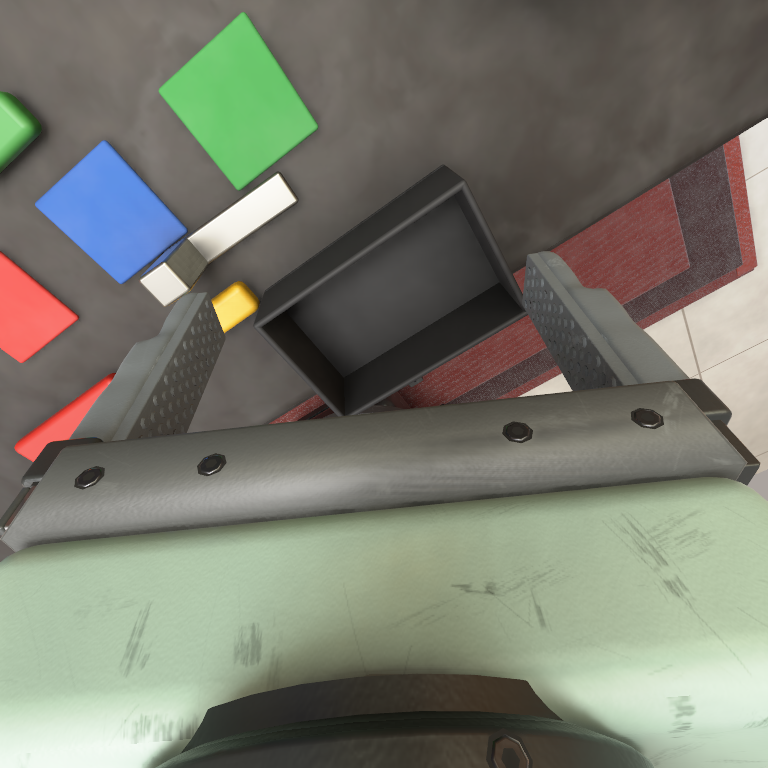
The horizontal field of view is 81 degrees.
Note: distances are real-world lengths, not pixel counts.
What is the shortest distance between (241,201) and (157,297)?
75mm

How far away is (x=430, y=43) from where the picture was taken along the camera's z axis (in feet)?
0.77

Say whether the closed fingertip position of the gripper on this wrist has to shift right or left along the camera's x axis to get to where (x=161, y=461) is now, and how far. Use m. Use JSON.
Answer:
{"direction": "left", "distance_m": 0.032}

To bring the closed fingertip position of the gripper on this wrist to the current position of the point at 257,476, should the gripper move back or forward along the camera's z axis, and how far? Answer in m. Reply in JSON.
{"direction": "back", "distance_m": 0.090}

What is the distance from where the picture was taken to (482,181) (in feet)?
0.90

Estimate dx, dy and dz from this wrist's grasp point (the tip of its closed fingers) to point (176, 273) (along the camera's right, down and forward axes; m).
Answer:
(-0.106, -0.028, 0.078)

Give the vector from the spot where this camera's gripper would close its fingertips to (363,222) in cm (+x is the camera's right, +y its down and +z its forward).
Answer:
(-0.7, -6.9, 11.4)

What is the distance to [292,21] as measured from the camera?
22.4 centimetres

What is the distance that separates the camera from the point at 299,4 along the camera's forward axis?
0.723 ft

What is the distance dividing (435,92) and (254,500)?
0.844ft

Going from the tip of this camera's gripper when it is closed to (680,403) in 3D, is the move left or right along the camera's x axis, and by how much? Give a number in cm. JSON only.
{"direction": "right", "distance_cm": 5.4}

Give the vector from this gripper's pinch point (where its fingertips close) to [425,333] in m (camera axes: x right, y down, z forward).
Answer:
(0.035, -0.005, 0.155)

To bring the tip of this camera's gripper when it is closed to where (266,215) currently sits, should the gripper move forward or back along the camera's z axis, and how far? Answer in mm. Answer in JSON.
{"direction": "forward", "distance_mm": 107}

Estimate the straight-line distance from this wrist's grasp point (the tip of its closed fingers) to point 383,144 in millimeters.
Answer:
145

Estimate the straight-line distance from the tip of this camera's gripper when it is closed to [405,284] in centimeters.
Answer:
14.8

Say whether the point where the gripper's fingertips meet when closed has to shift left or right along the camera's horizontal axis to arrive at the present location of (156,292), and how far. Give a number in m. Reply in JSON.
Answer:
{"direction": "left", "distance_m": 0.119}

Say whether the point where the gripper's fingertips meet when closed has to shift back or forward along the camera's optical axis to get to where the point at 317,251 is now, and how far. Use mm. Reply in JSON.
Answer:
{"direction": "forward", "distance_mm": 128}

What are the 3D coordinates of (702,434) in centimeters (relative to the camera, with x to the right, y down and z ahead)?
(4.8, 0.8, 6.8)

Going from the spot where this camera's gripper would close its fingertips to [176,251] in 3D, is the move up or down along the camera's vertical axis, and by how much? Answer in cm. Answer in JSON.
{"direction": "up", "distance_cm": 4.3}
